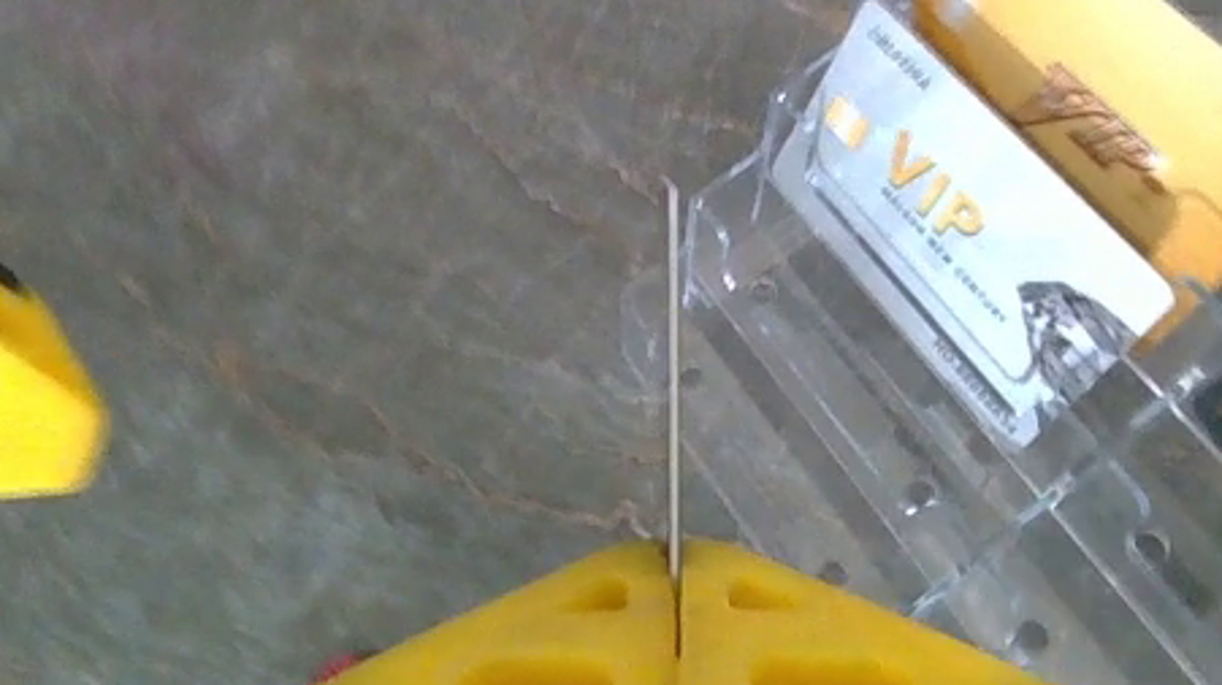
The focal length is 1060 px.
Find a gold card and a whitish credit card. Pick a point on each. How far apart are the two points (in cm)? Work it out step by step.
Gold card: pixel (1196, 158), depth ~ 19.0 cm
Whitish credit card: pixel (965, 239), depth ~ 21.7 cm
Difference across the image ~ 3.8 cm
Depth difference = 21.7 - 19.0 = 2.7 cm
Straight-line distance = sqrt(difference across the image**2 + depth difference**2) = sqrt(3.8**2 + 2.7**2) = 4.7 cm
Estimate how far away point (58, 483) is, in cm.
18.8
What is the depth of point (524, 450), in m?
0.28
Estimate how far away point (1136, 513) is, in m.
0.25
